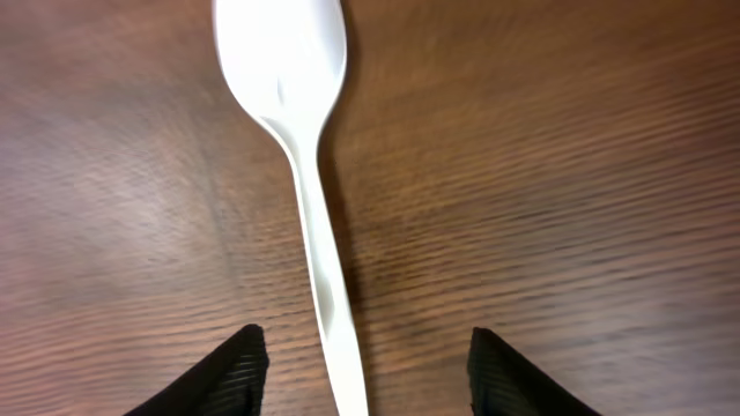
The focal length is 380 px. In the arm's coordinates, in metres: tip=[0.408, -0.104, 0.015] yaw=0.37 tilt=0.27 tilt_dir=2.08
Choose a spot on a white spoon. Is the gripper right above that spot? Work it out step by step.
White spoon: at (281, 38)
Where the gripper would land: (370, 298)
Offset right in the picture: about -0.024 m
Offset up in the picture: about 0.078 m
Picture right, in the arm's axes = (cos(yaw), sin(yaw)) = (cos(0.37), sin(0.37)) = (0.932, 0.362)
Picture up, in the arm's axes = (-sin(yaw), cos(yaw)) = (-0.362, 0.932)
Move = offset right * picture right + offset up * picture up = -0.024 * (0.932, 0.362) + 0.078 * (-0.362, 0.932) = (-0.051, 0.064) m
Goal = tip + move = (0.408, -0.104) + (-0.051, 0.064) = (0.357, -0.040) m
Distance to move = sqrt((-0.051)^2 + 0.064^2) = 0.082 m
Lined up (within 0.02 m)? 0.082 >= 0.02, so no
